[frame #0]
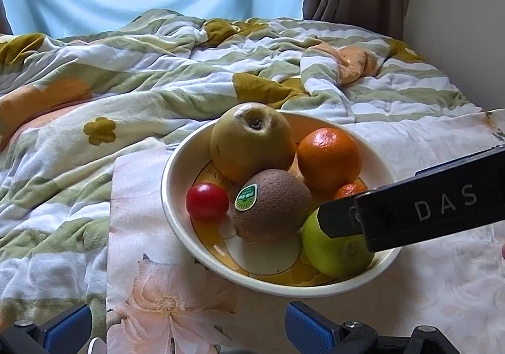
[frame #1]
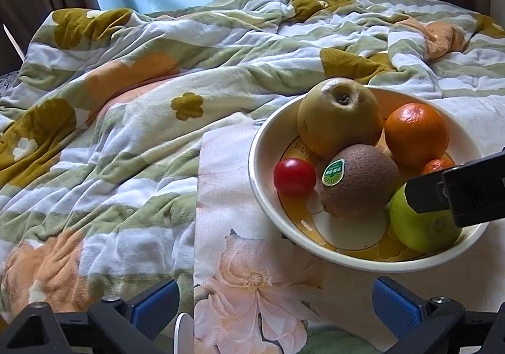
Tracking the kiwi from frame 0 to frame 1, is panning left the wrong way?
Yes.
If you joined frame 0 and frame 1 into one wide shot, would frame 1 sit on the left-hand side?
Yes.
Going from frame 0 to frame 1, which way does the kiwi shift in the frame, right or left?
Right.
